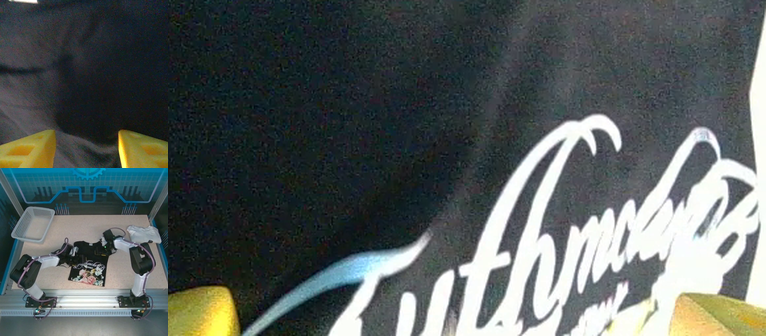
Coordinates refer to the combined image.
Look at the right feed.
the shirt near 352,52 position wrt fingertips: left by 1.9 centimeters; up by 4.1 centimeters; forward by 2.9 centimeters
